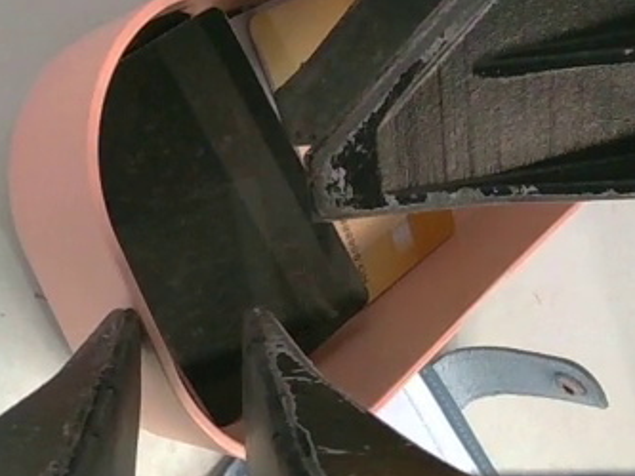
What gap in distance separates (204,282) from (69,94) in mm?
61

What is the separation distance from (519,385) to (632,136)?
0.136 meters

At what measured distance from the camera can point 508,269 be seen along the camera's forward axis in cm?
22.5

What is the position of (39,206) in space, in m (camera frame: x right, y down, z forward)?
(-0.055, -0.006, 0.157)

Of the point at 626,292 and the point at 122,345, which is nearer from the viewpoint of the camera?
the point at 122,345

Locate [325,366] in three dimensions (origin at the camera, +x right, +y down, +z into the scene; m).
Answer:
(0.001, 0.032, 0.208)

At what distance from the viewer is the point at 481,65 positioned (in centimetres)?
14.1

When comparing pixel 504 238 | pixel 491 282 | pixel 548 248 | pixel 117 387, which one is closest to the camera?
pixel 117 387

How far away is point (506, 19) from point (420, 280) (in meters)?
0.107

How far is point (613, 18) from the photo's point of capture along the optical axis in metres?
0.142

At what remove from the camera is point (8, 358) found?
0.550 ft

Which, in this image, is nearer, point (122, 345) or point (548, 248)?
point (122, 345)

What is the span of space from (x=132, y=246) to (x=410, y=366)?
70 millimetres

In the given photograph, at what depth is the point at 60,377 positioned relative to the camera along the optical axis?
0.345 feet

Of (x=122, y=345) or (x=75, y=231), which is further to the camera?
(x=75, y=231)

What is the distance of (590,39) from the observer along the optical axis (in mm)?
142

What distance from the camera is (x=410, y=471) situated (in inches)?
3.11

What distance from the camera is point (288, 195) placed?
21.3 centimetres

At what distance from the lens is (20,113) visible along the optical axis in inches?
6.74

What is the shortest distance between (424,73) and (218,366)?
91mm

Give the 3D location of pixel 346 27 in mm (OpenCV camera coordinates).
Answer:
(5, -45, 178)

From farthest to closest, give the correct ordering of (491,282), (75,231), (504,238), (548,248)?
1. (548,248)
2. (504,238)
3. (491,282)
4. (75,231)

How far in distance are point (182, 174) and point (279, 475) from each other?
0.394ft
